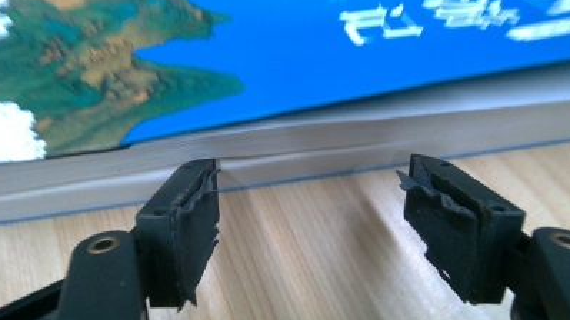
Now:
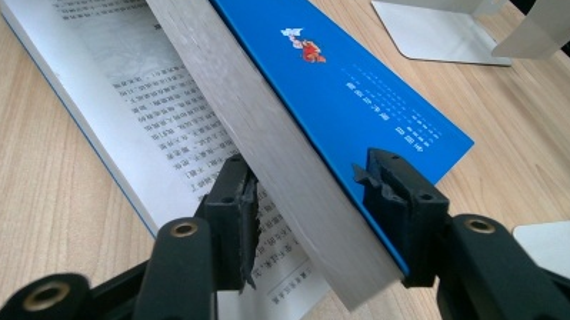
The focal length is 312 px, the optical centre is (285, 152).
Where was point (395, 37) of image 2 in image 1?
out of view
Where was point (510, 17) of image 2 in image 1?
out of view
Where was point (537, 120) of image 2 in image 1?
out of view
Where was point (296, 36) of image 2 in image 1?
out of view
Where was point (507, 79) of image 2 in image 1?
out of view
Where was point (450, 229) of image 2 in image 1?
on the gripper
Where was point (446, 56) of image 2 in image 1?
out of view
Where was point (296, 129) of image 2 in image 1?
moved
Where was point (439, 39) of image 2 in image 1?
out of view
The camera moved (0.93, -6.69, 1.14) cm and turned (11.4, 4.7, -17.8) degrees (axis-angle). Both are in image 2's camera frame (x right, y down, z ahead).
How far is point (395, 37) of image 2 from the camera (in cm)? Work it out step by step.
Match in image 1: out of view, so can't triangulate
Estimated depth ≈ 28.3 cm
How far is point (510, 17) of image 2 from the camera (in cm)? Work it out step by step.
Match in image 1: out of view, so can't triangulate
Estimated depth ≈ 37.9 cm
